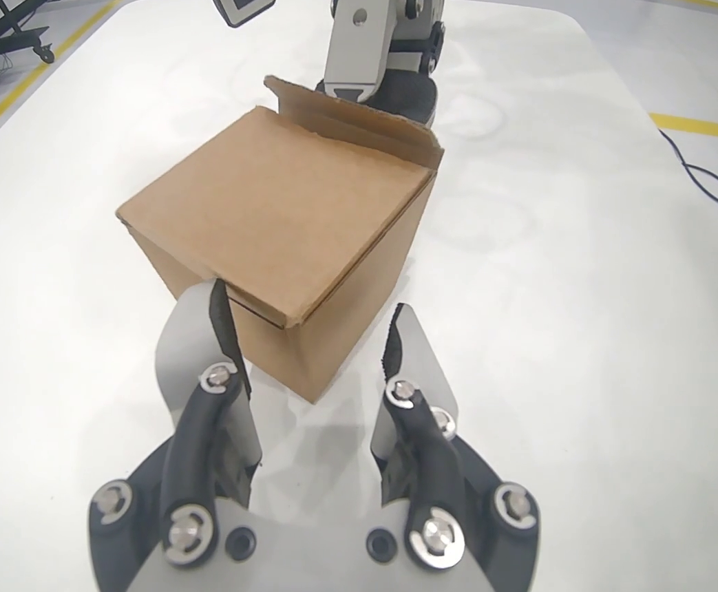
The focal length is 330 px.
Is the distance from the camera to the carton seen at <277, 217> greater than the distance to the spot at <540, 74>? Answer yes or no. no
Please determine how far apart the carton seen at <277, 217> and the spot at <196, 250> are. approximately 1.1 in
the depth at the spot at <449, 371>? approximately 6.6 in
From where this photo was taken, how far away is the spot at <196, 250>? approximately 3.9 in
